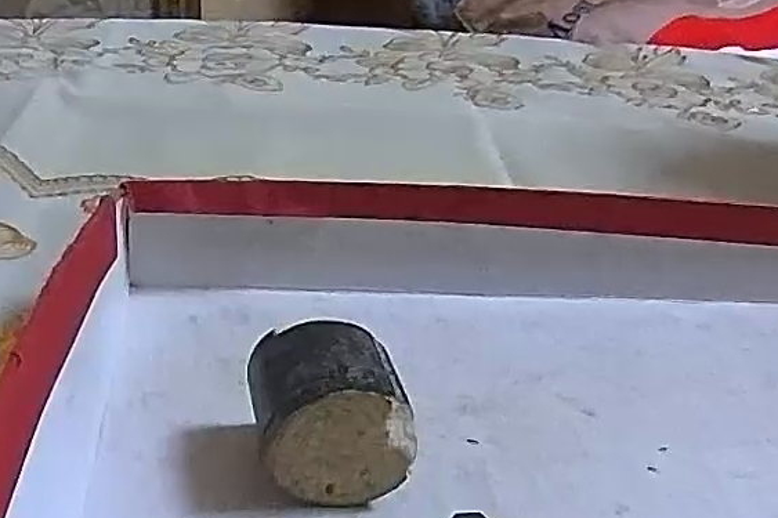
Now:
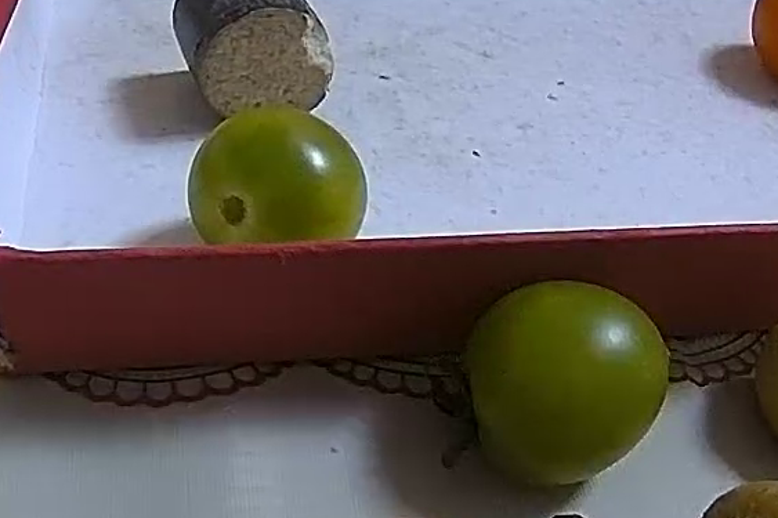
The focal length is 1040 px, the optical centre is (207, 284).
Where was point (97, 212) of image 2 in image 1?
out of view
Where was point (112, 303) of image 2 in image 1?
out of view
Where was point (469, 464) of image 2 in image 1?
out of view
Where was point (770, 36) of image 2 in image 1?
out of view
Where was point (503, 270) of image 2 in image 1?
out of view
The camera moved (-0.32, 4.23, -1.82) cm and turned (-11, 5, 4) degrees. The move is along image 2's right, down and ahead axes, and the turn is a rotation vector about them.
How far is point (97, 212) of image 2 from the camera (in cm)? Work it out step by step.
Match in image 1: out of view, so can't triangulate
Estimated depth ≈ 22.3 cm
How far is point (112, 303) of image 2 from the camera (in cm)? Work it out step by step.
Match in image 1: out of view, so can't triangulate
Estimated depth ≈ 16.8 cm
